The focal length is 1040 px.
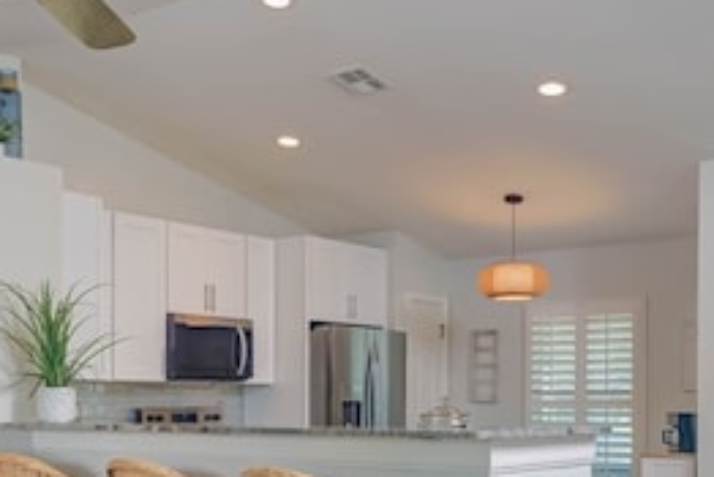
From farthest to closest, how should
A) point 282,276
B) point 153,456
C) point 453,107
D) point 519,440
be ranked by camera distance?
point 282,276, point 453,107, point 153,456, point 519,440

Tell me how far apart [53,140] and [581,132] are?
3196mm

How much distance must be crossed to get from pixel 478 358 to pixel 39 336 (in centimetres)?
413

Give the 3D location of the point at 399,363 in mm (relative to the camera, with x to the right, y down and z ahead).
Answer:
(313, 952, 7787)

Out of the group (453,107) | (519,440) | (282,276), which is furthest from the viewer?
(282,276)

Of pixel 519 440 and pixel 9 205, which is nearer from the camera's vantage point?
pixel 519 440

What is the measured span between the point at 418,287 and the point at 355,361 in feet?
4.09

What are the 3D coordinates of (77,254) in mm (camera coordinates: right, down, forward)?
(-1603, 97, 5881)

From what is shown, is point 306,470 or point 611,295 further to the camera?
point 611,295

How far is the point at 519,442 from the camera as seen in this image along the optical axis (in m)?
3.96

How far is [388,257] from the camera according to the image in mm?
7968

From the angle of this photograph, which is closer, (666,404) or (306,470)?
(306,470)

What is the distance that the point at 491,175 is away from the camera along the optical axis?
6.78m

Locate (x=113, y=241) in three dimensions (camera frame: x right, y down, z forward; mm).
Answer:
(-1466, 21, 6180)

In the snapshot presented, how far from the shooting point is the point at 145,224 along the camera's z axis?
6.39 meters

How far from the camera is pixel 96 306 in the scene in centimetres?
599

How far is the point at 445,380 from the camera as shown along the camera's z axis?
848 centimetres

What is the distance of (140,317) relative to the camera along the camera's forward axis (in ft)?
20.5

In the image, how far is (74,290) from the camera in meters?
5.83

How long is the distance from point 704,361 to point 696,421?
17.5 inches

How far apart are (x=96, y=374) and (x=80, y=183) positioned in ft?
4.46

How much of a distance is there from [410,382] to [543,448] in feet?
13.1

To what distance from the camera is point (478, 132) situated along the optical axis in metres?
6.17
